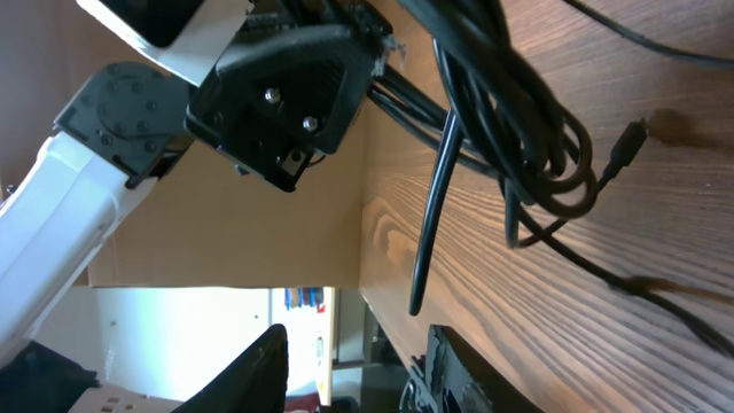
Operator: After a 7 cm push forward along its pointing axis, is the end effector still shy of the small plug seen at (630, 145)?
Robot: Yep.
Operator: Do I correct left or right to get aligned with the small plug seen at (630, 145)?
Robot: right
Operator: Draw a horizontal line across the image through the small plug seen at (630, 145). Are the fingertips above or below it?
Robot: Below.
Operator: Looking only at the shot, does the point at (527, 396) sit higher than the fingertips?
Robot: Nope.
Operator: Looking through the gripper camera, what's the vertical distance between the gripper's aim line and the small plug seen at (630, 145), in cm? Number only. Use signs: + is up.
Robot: 1.6
